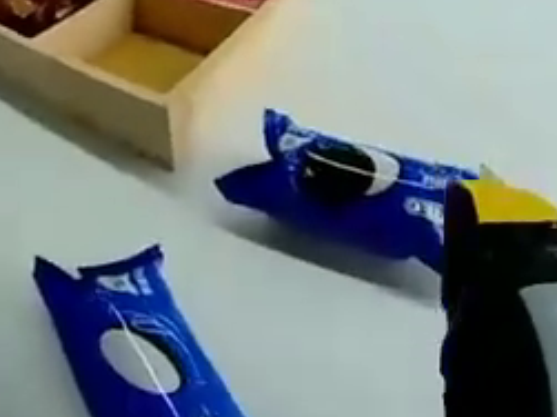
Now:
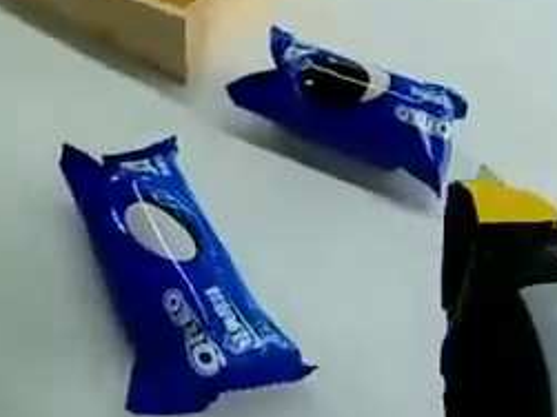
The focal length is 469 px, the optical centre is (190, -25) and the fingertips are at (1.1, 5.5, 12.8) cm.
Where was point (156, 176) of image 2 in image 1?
[135, 296]
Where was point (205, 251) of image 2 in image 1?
[190, 379]
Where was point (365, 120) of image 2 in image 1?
[371, 215]
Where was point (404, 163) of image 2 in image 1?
[416, 252]
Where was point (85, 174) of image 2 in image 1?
[60, 290]
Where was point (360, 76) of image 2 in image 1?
[365, 165]
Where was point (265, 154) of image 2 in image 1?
[258, 248]
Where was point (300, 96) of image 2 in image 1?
[298, 191]
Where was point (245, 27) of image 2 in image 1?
[238, 96]
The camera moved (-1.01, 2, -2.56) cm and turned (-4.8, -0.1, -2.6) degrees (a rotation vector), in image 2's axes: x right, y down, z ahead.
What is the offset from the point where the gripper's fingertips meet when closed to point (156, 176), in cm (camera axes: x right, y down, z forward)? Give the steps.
In image 1: (135, 296)
Lens distortion: too large to triangulate
Depth by eye ≈ 16.2 cm
Right of the camera ≈ -1.3 cm
Down from the camera ≈ 7.5 cm
Offset = (right, down, depth) - fingertips = (-1.3, 7.5, 16.2) - (1.1, 5.5, 12.8) = (-2.4, 2.0, 3.4) cm
If I closed now, would that point be between the fingertips? no
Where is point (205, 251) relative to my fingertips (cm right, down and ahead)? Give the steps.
In image 1: (190, 379)
Lens distortion: too large to triangulate
Depth by eye ≈ 13.6 cm
Right of the camera ≈ 0.5 cm
Down from the camera ≈ 9.2 cm
Offset = (right, down, depth) - fingertips = (0.5, 9.2, 13.6) - (1.1, 5.5, 12.8) = (-0.6, 3.7, 0.8) cm
If I closed now, would that point be between the fingertips? no
